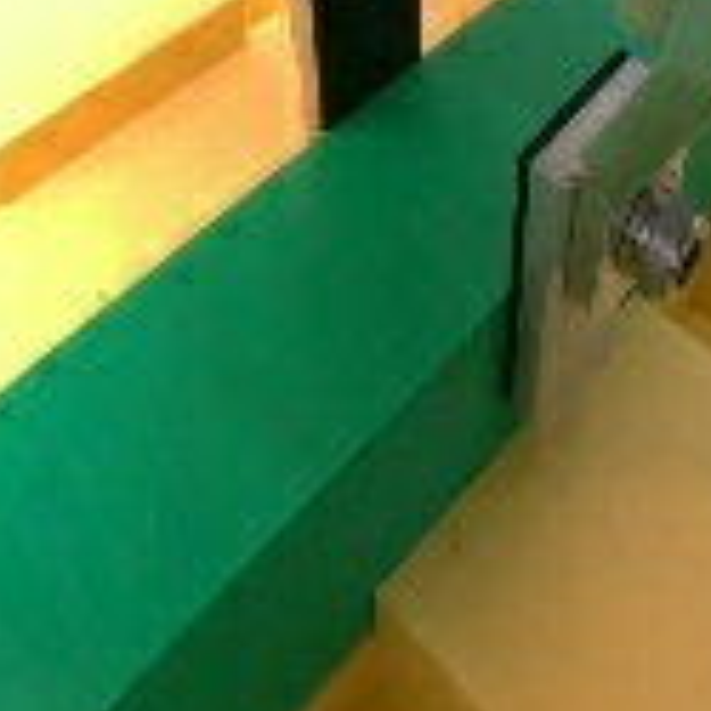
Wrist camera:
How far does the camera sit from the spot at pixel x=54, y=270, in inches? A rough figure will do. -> Roughly 7 in
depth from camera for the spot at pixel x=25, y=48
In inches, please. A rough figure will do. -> Roughly 8 in
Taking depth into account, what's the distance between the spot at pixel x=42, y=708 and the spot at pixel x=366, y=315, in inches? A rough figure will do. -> Roughly 2 in
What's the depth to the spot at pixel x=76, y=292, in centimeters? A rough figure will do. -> Roughly 18 cm
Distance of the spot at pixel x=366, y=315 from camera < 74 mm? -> No
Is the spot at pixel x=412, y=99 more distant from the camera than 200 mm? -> No
